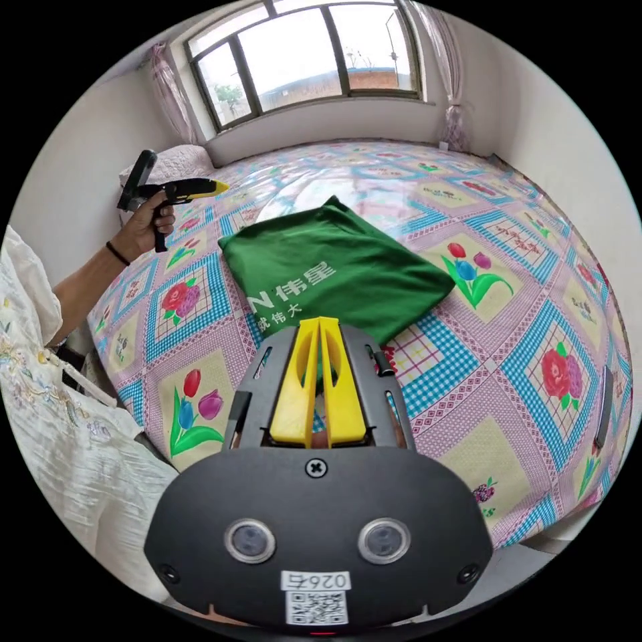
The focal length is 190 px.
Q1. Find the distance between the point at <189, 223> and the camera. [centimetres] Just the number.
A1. 69.1

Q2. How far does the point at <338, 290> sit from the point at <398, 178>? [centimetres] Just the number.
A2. 70.0

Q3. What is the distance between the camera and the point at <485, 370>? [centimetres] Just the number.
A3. 23.3

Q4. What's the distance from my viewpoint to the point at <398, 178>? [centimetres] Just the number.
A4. 61.9

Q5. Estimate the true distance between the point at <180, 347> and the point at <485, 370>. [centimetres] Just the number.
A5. 58.0

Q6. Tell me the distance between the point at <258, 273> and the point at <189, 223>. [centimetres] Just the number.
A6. 72.1

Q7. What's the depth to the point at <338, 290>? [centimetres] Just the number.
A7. 32.5

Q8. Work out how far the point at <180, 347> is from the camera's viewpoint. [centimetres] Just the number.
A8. 33.7

